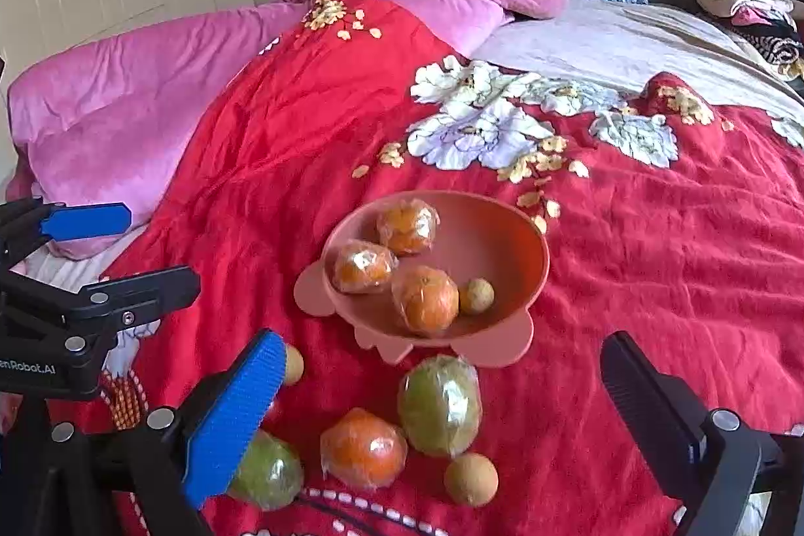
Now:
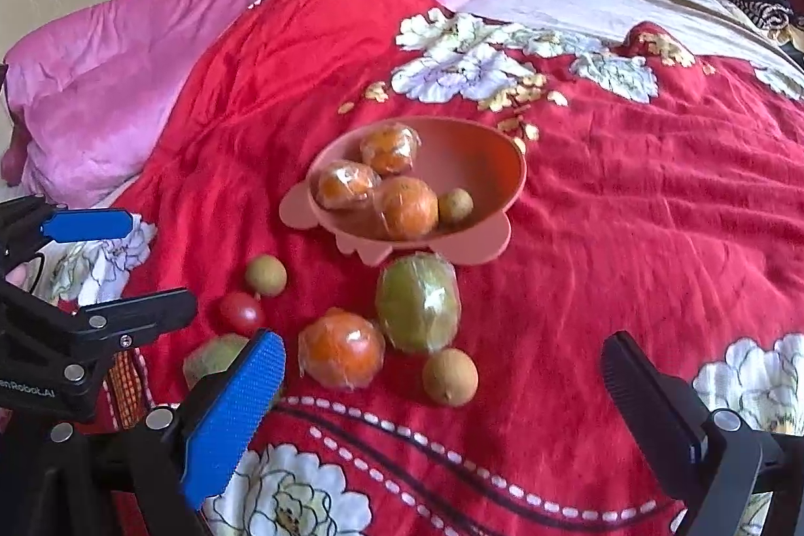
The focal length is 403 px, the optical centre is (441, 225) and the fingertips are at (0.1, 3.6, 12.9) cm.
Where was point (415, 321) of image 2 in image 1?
[438, 431]
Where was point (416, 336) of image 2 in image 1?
[439, 444]
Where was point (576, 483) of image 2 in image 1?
out of view
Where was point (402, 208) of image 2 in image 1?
[423, 304]
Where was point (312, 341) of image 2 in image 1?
[335, 445]
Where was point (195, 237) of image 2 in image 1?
[206, 311]
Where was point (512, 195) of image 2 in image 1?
[535, 290]
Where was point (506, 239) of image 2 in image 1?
[528, 339]
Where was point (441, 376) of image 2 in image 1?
[463, 482]
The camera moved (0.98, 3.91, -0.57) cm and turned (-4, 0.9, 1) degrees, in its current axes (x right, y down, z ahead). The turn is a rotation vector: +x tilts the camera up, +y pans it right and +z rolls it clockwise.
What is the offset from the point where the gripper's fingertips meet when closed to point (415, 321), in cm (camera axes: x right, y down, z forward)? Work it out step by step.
Match in image 1: (438, 431)
Lens distortion: too large to triangulate
Depth ~ 18.3 cm
Right of the camera = (x - centre x) * depth / focal length = (415 - 441) * 18.3 / 403 = -1.2 cm
Down from the camera = (y - centre y) * depth / focal length = (321 - 225) * 18.3 / 403 = 4.4 cm
From the fingertips = (right, down, depth) - fingertips = (-1.2, 4.4, 18.3) - (0.1, 3.6, 12.9) = (-1.3, 0.8, 5.4) cm
If I closed now, would that point be between the fingertips? no
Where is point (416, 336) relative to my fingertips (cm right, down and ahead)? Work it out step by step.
Match in image 1: (439, 444)
Lens distortion: too large to triangulate
Depth ~ 18.3 cm
Right of the camera ~ -1.2 cm
Down from the camera ~ 5.2 cm
From the fingertips = (right, down, depth) - fingertips = (-1.2, 5.2, 18.3) - (0.1, 3.6, 12.9) = (-1.3, 1.6, 5.4) cm
If I closed now, would that point be between the fingertips? no
